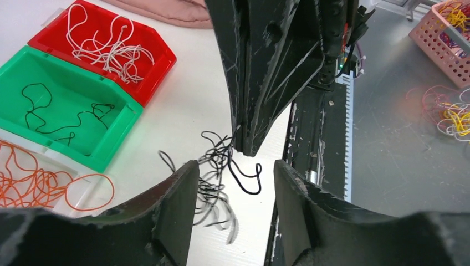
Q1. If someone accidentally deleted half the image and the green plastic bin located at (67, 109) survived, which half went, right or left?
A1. right

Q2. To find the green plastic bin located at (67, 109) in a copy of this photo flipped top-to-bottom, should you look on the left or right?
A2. left

